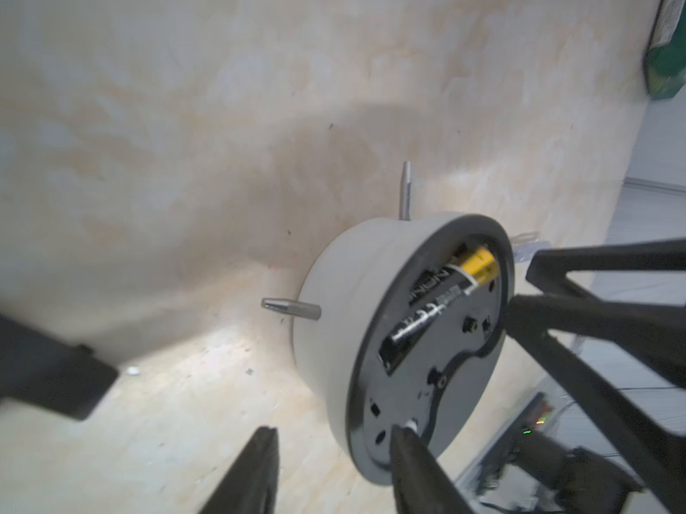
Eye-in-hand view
**Question:** Guess how far point <36, 112> is from the lens. (Unit: centimeters) Reply in plain English.
**Answer:** The camera is 6.5 centimetres from point <36, 112>.

**Question:** Depth of the battery @ <426, 315> from the viewer, in centimeters? Reply in plain English.
**Answer:** 10.6 centimetres, roughly.

**Question:** Find the depth of point <297, 178>. (Unit: centimeters) Reply in plain English.
**Answer:** Somewhere near 11.6 centimetres.

**Question:** Say which is more distant from the camera: point <278, 299> or point <630, 142>. Reply in plain English.
**Answer:** Probably point <630, 142>.

**Question:** What distance separates point <204, 385> from the camera, in centimeters? Reply in plain English.
**Answer:** It's roughly 11.1 centimetres from the lens.

**Question:** How long would a straight line from the battery @ <426, 315> to point <204, 385> be, in centimeters? Reply in plain English.
**Answer:** My estimate is 9.1 centimetres.

**Question:** distance from camera to point <178, 55>, in centimeters? Reply in plain English.
**Answer:** It's roughly 8.1 centimetres from the lens.

**Question:** Report the depth value at point <643, 128>. (Unit: centimeters) Reply in plain English.
**Answer:** Estimated at 48.1 centimetres.

